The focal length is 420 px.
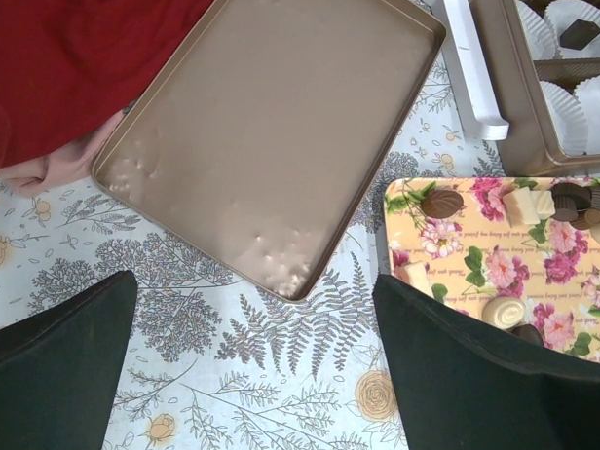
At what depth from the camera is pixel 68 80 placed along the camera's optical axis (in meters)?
0.316

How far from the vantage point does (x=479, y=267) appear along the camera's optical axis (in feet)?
1.290

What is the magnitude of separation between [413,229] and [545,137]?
13.7 centimetres

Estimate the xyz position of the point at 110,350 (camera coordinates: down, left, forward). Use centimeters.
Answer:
(3.7, 5.6, 11.8)

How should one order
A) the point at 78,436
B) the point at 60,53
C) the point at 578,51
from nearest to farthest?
1. the point at 78,436
2. the point at 60,53
3. the point at 578,51

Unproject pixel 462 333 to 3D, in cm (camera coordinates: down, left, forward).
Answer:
(2.4, -3.5, 9.4)

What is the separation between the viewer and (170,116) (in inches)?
13.89

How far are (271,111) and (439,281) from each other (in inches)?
8.37

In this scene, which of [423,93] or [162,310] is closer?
[162,310]

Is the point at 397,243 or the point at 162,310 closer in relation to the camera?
the point at 162,310

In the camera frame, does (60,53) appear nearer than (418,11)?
Yes

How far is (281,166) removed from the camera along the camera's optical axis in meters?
0.369

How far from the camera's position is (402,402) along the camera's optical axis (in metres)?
0.123

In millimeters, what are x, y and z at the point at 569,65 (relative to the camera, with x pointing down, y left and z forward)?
(-151, -253, 417)

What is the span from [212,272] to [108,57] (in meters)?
0.196

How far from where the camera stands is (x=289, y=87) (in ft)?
1.273

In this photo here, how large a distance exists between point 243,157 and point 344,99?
11.5cm

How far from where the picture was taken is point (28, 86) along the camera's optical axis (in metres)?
0.298

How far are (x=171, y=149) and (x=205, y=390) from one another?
19.6cm

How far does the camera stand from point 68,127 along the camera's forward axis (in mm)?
298

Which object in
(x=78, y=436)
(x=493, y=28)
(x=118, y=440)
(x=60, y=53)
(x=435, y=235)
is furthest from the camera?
(x=493, y=28)

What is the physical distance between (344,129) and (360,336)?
18.6 cm

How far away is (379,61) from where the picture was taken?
1.375ft
